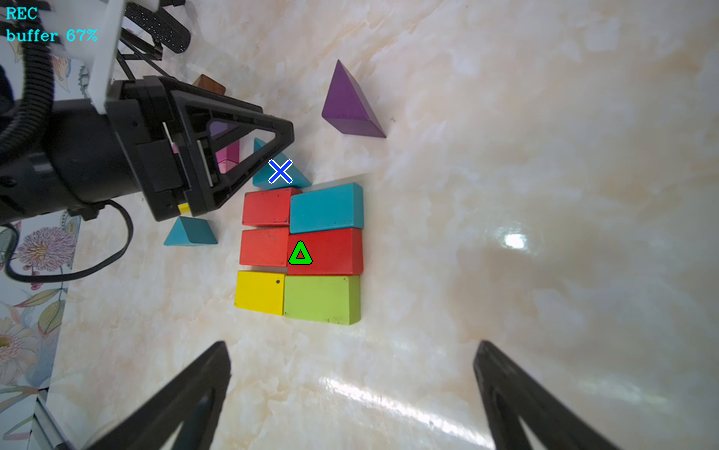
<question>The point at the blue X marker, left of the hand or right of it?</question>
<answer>left</answer>
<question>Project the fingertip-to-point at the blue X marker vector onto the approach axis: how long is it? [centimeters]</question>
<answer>13.0</answer>
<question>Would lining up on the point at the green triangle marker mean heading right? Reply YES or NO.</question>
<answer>NO</answer>
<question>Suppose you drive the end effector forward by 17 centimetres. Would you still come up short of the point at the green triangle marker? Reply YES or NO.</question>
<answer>NO</answer>
